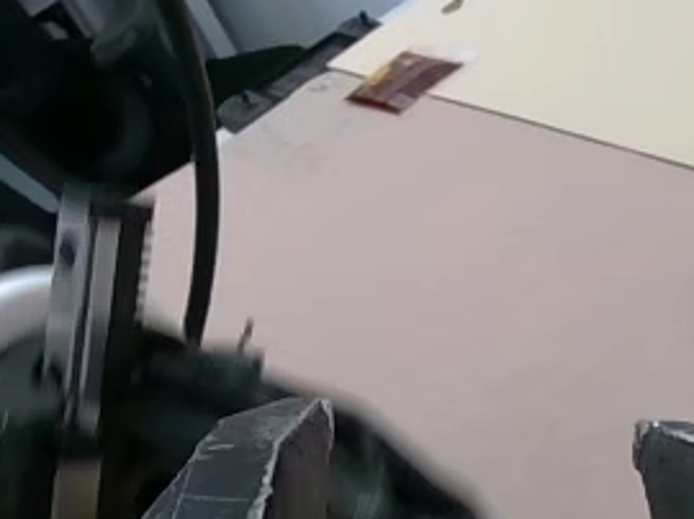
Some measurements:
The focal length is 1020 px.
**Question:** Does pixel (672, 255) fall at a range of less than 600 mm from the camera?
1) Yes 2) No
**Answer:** 1

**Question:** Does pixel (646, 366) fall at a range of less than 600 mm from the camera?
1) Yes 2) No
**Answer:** 1

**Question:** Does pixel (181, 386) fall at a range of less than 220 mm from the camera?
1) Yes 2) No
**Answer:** 1

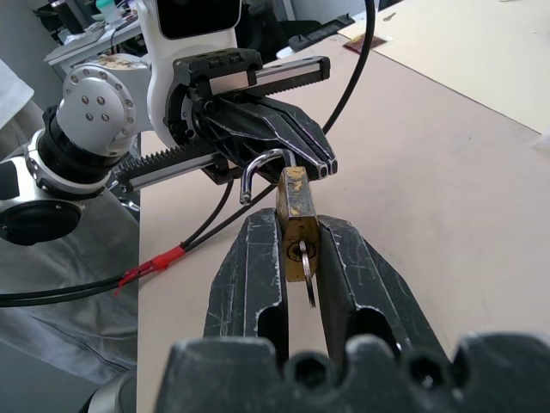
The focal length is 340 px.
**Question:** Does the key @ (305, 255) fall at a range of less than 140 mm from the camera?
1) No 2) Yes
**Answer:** 2

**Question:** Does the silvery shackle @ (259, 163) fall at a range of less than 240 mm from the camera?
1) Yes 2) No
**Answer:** 1

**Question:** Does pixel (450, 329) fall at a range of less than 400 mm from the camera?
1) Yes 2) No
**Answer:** 1

